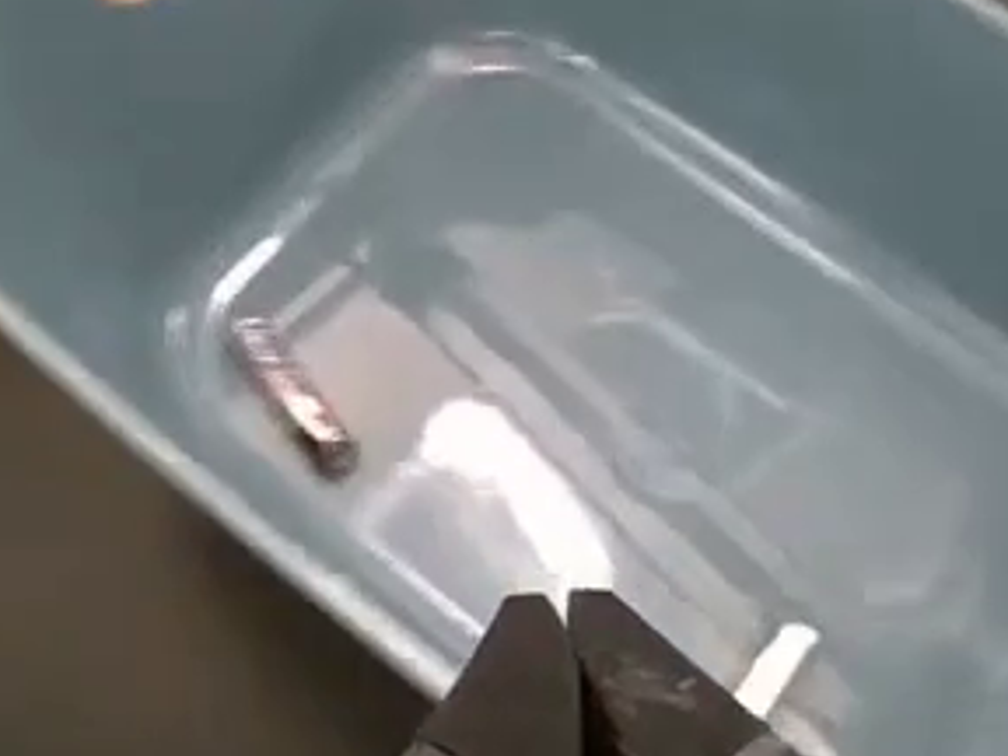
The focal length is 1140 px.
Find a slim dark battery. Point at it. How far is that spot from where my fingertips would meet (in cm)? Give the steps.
Where the fingertips would meet: pixel (531, 646), depth ~ 10.9 cm
Slim dark battery: pixel (281, 379), depth ~ 27.9 cm
Ahead = object depth - fingertip depth = 27.9 - 10.9 = 17.0 cm
Right of the fingertips ~ -4.5 cm
Down from the fingertips ~ -3.7 cm
Total distance = sqrt(ahead**2 + right**2 + down**2) = sqrt(17.0**2 + (-4.5)**2 + (-3.7)**2) = 18.0 cm
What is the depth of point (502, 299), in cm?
29.2
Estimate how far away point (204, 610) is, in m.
0.265
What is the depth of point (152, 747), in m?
0.254
